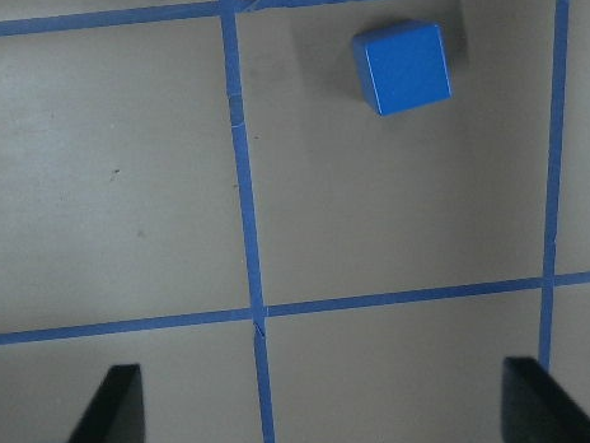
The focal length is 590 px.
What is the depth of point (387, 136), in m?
0.442
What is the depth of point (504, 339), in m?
0.496
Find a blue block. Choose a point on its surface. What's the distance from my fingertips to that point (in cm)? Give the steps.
Where the fingertips would meet: pixel (318, 373), depth ≈ 16.0 cm
Blue block: pixel (401, 57), depth ≈ 37.6 cm
Forward = object depth - fingertip depth = 37.6 - 16.0 = 21.6 cm
Right of the fingertips ≈ 6.8 cm
Down from the fingertips ≈ -12.3 cm
Distance = √(forward² + right² + down²) = √(21.6² + 6.8² + (-12.3)²) = 25.8 cm
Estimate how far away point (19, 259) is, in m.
0.455
